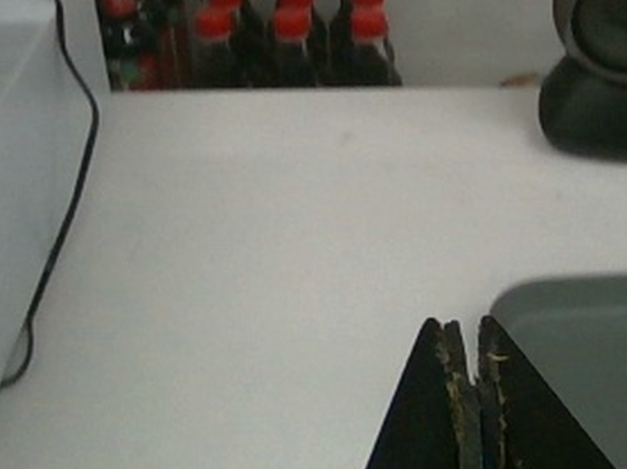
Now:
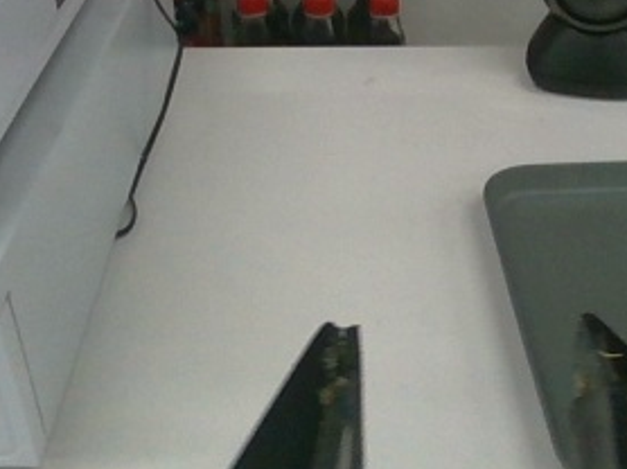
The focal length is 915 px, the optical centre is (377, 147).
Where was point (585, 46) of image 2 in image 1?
[612, 99]
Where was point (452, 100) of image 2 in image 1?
[446, 167]
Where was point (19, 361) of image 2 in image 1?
out of view
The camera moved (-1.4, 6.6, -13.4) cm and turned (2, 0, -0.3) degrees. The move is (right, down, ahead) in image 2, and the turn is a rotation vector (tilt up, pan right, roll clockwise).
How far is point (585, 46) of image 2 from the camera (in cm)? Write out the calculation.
In image 1: (612, 99)
Lens distortion: small
Corrected for the turn = (612, 99) rotated by (-2, 0, 0.3) degrees = (612, 132)
Shift in y = 132 - 46 = 86 px
Pixels from centre = 132 - 147 = -15 px
Depth = (focal length * move down - pixels from centre * move ahead) / shift = (915 * 6.6 - (-15) * (-13.4)) / 86 = (6039 - 201) / 86 = 5838 / 86 = 67.9 cm
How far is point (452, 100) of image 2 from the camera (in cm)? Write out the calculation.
In image 1: (446, 167)
Lens distortion: small
Corrected for the turn = (446, 167) rotated by (-2, 0, 0.3) degrees = (446, 199)
Shift in y = 199 - 100 = 99 px
Pixels from centre = 199 - 147 = 52 px
Depth = (focal length * move down - pixels from centre * move ahead) / shift = (915 * 6.6 - 52 * (-13.4)) / 99 = (6039 - (-696.8)) / 99 = 6735.8 / 99 = 68.0 cm
